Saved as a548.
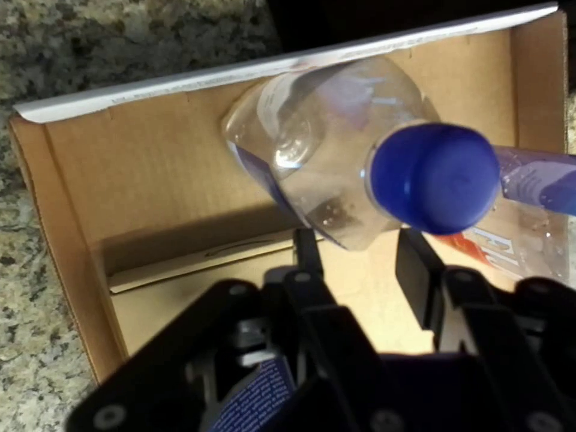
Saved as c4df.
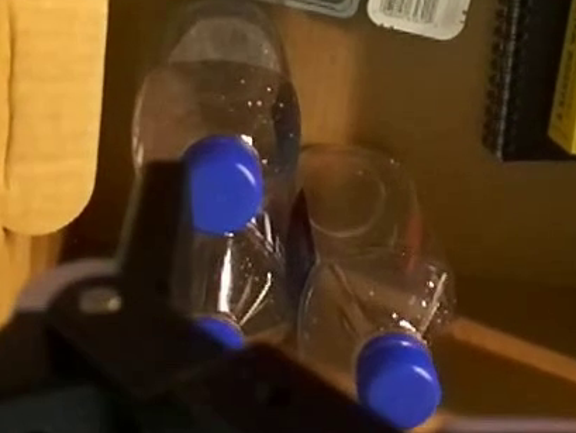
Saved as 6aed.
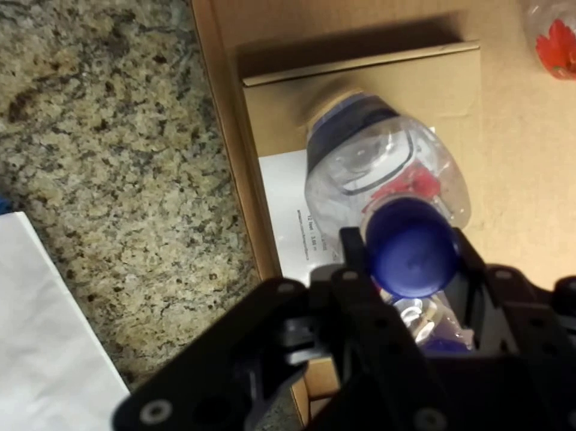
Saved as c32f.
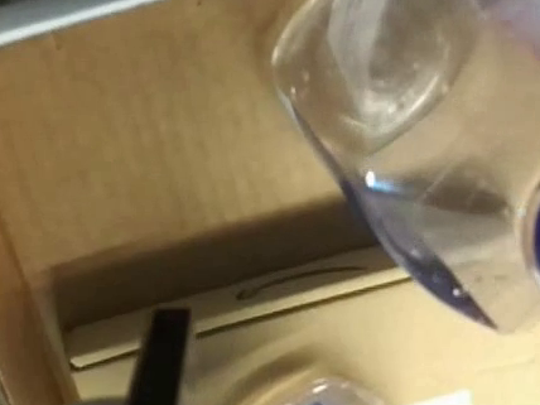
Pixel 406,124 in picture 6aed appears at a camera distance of 0.20 meters.
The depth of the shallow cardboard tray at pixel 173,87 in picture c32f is 0.30 meters.
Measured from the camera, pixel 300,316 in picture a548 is 0.10 meters away.
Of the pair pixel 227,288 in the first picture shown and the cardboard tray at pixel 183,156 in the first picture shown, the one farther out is the cardboard tray at pixel 183,156 in the first picture shown.
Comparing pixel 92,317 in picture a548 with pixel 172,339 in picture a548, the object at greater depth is pixel 92,317 in picture a548.
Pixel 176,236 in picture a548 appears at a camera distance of 0.28 meters.
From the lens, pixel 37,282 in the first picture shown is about 0.27 meters away.
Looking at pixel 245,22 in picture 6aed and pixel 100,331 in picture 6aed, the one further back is pixel 100,331 in picture 6aed.
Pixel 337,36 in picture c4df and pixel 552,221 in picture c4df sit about 0.16 meters from each other.
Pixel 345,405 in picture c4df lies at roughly 0.09 meters from the camera.
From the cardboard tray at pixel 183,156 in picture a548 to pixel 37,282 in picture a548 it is 0.12 meters.
